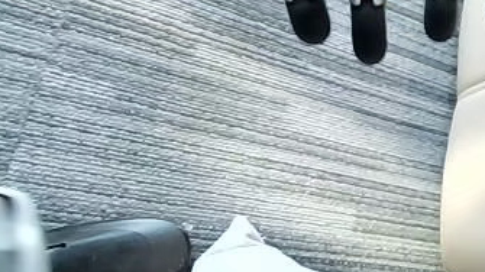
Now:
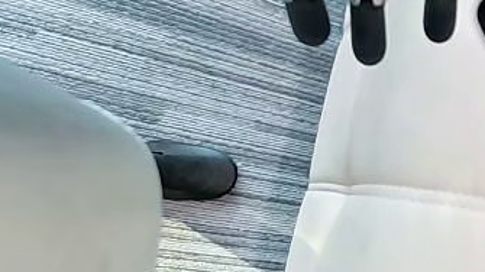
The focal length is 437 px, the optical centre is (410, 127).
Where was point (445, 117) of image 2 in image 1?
out of view
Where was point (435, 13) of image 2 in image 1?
on the gripper
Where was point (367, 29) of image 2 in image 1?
on the gripper
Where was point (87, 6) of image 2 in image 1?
out of view
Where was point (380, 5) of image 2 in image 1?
on the gripper
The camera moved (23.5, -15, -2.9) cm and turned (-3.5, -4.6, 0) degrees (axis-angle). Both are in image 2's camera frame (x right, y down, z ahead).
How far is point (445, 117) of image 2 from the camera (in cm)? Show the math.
Same point in image 1: out of view, so can't triangulate
Depth: about 29.4 cm
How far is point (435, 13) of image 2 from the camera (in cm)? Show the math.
Same point in image 1: it moves with the camera, so can't triangulate
Depth: about 17.6 cm
